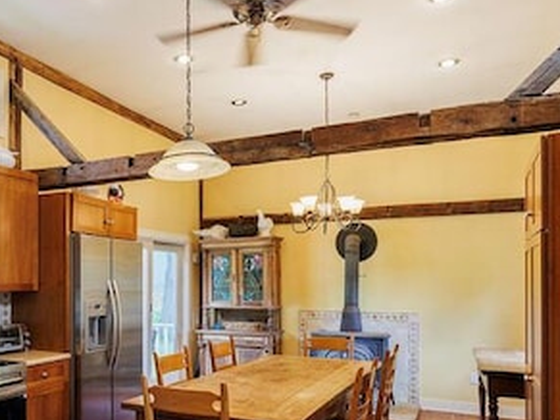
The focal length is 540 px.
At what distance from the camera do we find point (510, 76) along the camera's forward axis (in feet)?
18.7

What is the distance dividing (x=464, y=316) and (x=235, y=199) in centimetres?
312

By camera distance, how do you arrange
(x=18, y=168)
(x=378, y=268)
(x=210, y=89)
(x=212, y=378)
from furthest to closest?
1. (x=378, y=268)
2. (x=210, y=89)
3. (x=18, y=168)
4. (x=212, y=378)

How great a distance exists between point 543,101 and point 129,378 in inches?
137

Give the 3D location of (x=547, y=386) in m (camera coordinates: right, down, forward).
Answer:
(1.25, 0.87, 2.83)

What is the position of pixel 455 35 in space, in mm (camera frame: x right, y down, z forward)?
(1253, -1282, 4728)

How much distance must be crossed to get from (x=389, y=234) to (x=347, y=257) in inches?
21.7

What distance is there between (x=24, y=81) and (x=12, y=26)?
544 mm

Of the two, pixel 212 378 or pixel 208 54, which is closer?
pixel 212 378

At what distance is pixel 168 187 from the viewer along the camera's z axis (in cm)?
661

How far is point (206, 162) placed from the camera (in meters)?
2.90

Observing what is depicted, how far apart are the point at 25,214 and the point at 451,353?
4.86m

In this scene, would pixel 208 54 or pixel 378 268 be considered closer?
pixel 208 54

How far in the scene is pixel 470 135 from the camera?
3377mm

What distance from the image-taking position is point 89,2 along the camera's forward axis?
12.2 feet

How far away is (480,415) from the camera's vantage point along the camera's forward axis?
5.93m

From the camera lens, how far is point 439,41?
15.8 feet

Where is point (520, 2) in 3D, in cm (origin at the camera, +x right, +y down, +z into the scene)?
(154, -135, 433)

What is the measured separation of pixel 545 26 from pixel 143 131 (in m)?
3.80

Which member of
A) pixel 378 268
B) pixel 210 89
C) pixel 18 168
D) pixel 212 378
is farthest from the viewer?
pixel 378 268

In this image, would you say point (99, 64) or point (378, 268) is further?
point (378, 268)

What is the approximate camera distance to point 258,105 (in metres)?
6.03

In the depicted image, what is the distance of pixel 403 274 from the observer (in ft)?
21.8
